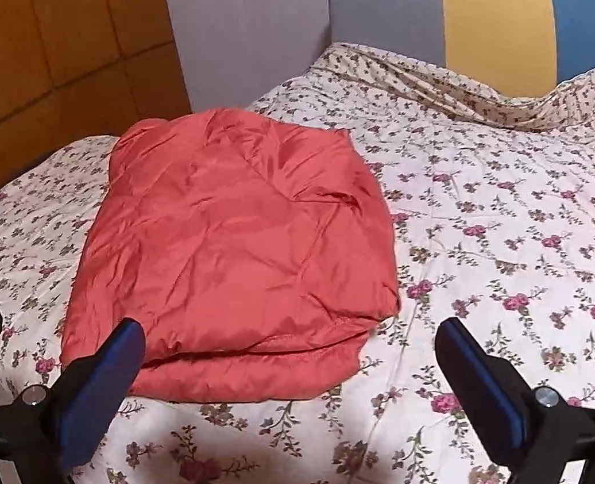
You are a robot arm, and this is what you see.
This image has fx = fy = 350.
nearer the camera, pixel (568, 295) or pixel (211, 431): pixel (211, 431)
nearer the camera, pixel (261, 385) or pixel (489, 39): pixel (261, 385)
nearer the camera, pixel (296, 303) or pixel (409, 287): pixel (296, 303)
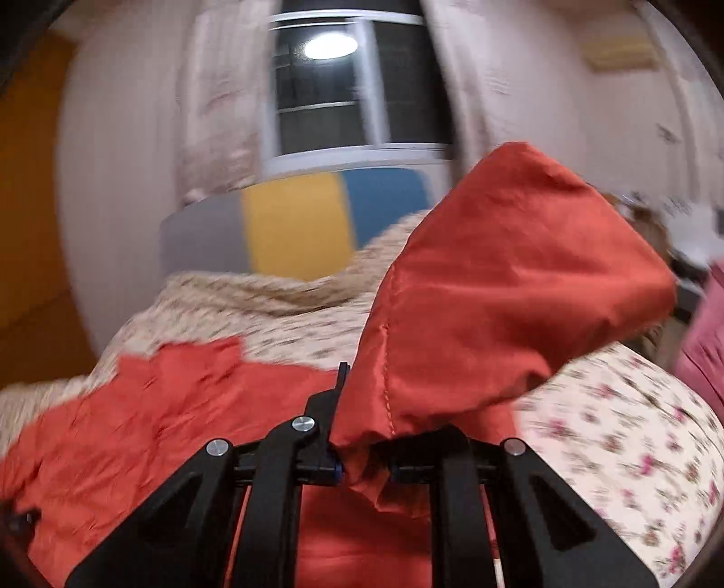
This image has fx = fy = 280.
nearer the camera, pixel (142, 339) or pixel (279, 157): pixel (142, 339)
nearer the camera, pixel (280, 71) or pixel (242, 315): pixel (242, 315)
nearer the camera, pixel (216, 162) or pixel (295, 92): pixel (216, 162)
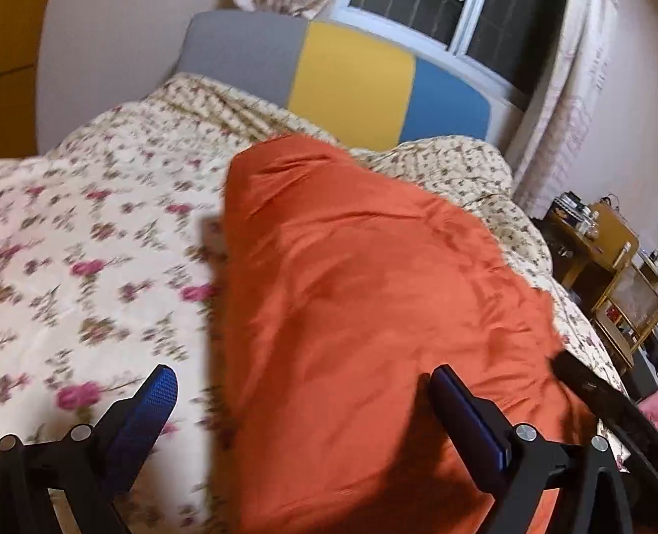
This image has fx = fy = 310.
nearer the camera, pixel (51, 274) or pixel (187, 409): pixel (187, 409)
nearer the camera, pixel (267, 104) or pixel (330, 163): pixel (330, 163)
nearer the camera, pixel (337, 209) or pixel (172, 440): pixel (172, 440)
